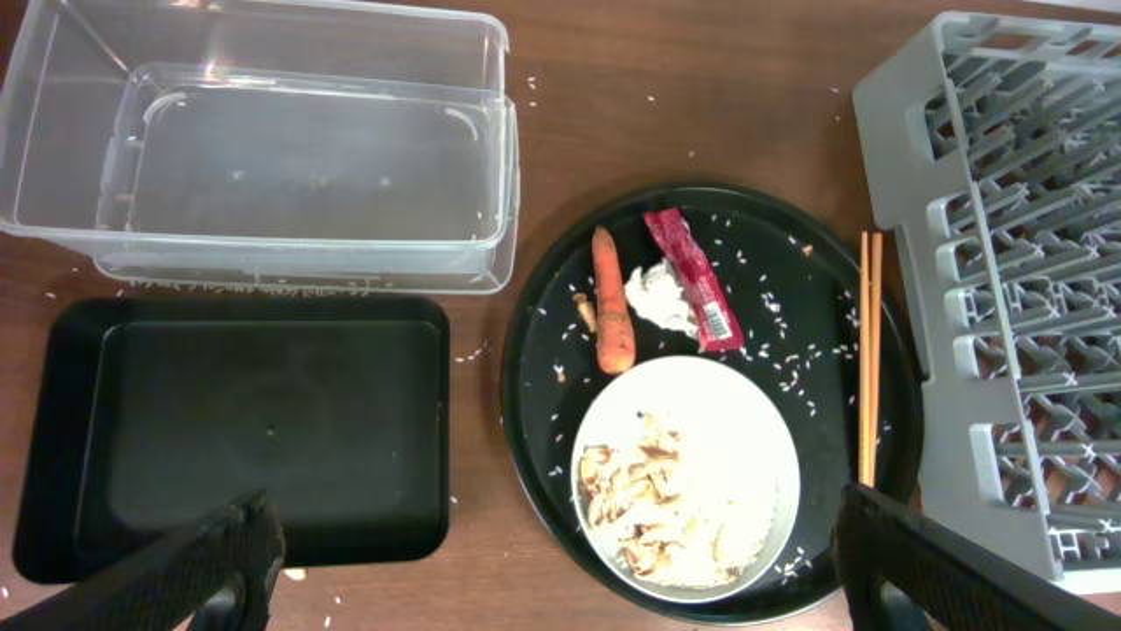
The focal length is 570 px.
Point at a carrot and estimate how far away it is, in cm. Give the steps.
Position in the image: (617, 332)
Edges: (610, 235), (617, 371)
Apparent span = √((617 - 610)² + (371 - 235)²) = 136 px
True span ≈ 11.7 cm
Distance from the camera = focal length · true span / apparent span = 570 · 11.7 / 136 = 49.0 cm
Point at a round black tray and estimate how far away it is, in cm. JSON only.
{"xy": [748, 228], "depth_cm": 52.5}
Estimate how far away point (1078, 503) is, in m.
0.500
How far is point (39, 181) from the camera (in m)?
0.384
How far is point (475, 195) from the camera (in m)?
0.494
